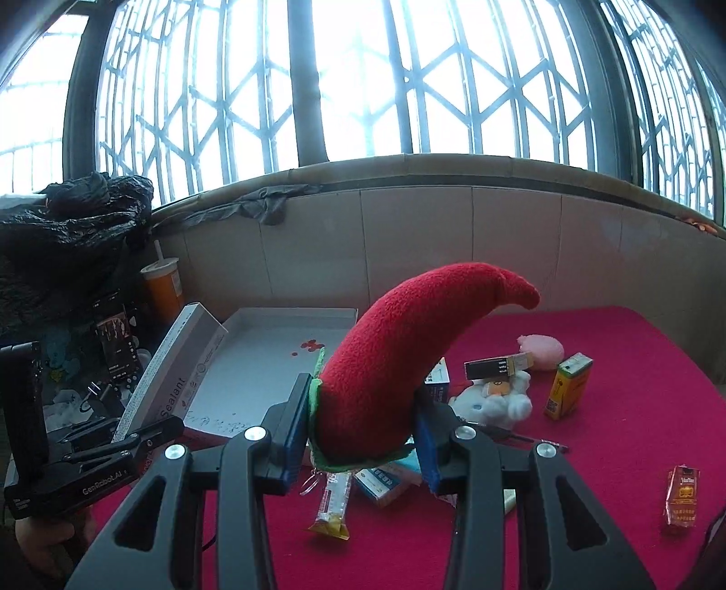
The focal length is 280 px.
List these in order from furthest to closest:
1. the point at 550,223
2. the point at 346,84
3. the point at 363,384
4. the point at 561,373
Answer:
the point at 346,84 → the point at 550,223 → the point at 561,373 → the point at 363,384

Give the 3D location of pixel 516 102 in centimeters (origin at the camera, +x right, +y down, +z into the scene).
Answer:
(41.7, -55.2, 50.7)

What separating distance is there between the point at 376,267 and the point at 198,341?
35.5 centimetres

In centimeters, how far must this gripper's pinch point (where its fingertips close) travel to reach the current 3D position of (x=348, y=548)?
17.8

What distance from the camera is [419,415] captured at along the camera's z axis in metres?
0.085

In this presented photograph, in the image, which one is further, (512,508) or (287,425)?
(512,508)

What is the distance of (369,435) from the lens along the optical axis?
0.088m

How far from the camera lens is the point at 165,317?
480 millimetres

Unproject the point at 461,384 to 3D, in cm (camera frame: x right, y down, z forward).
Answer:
(12.0, 9.0, 31.1)

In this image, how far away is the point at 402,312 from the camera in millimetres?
93

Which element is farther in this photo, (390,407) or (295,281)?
(295,281)

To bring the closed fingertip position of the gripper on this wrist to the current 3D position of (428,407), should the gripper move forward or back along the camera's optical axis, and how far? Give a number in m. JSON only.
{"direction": "back", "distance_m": 0.041}

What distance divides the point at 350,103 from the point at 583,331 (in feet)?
2.360

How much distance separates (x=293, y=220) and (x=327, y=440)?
0.458m

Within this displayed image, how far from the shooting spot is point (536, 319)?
48.4 cm

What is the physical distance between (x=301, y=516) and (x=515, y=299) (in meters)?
0.256

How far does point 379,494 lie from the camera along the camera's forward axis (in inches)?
8.21

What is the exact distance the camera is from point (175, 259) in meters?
0.486

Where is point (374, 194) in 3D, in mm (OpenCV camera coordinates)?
(25, -197, 451)

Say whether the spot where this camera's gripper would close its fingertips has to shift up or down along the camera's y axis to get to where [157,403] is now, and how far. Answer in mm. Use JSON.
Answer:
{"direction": "down", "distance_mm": 37}

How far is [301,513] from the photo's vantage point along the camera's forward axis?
0.212 metres

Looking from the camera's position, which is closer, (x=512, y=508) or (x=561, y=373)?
(x=512, y=508)

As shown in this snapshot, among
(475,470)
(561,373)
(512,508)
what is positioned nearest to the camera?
(475,470)

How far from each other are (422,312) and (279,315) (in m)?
0.479

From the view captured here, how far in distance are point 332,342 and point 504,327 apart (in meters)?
0.319

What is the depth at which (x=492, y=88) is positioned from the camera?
0.499m

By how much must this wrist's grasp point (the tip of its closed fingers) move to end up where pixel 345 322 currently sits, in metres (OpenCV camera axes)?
(-0.027, -0.013, 0.389)
